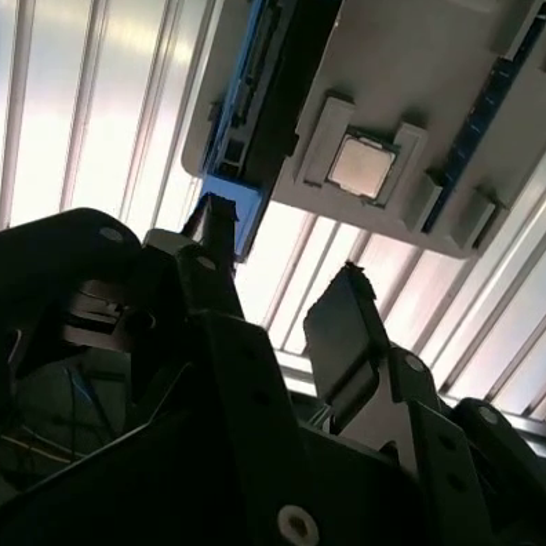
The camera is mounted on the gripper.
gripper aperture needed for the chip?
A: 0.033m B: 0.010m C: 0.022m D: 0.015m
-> A
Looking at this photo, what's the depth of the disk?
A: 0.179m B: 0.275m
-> A
